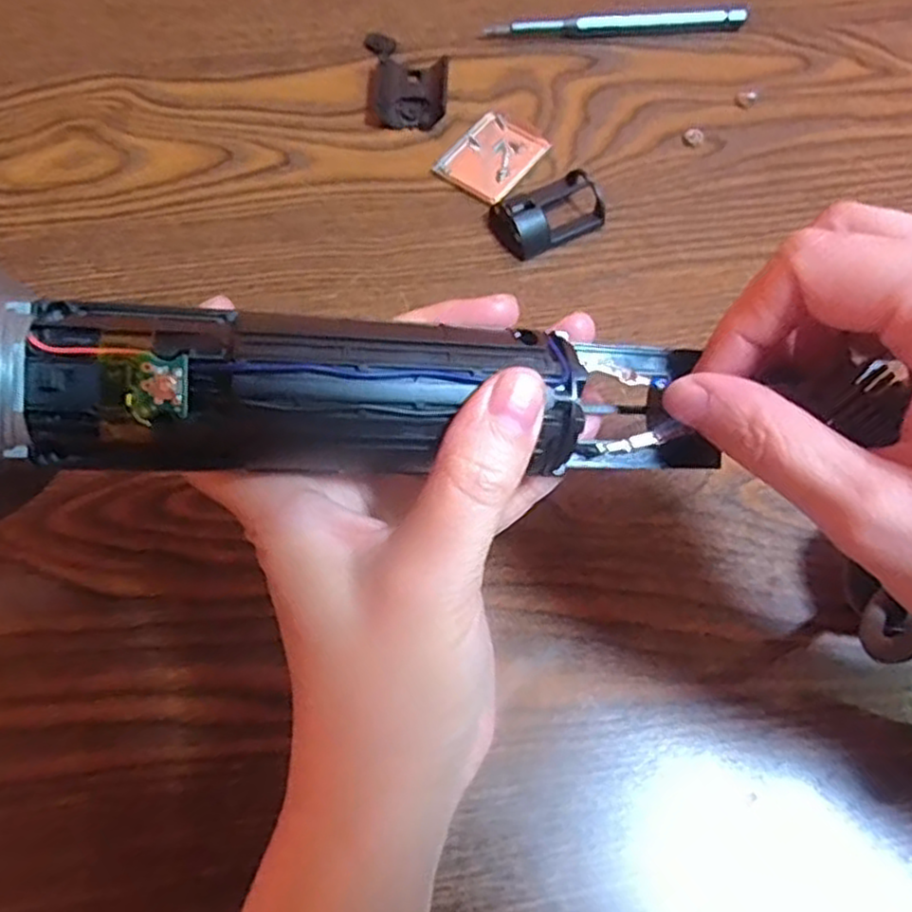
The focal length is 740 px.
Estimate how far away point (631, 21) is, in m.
0.38
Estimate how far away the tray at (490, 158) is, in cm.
34.5
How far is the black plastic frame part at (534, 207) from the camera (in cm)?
32.6
